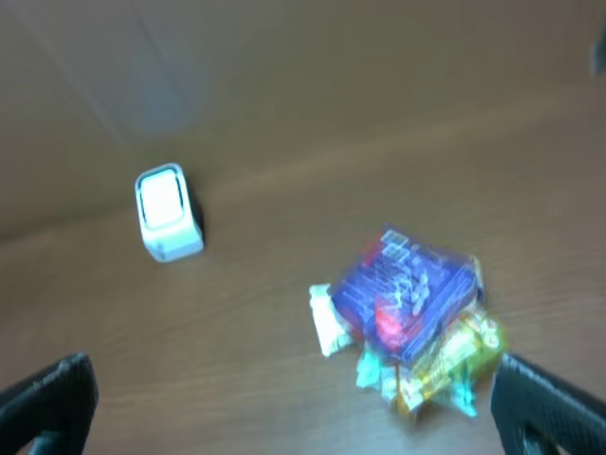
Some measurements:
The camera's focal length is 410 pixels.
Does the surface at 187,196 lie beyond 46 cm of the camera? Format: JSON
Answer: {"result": true}
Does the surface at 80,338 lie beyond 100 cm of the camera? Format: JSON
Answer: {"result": false}
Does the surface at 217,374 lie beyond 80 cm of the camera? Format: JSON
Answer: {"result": false}
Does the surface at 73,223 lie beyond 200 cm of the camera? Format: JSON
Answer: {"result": false}
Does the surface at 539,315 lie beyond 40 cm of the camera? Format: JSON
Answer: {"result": true}
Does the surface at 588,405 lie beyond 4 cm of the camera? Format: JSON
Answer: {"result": true}
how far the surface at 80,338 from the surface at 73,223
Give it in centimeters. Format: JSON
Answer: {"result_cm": 29.0}
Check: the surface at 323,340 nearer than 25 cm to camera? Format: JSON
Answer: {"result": false}
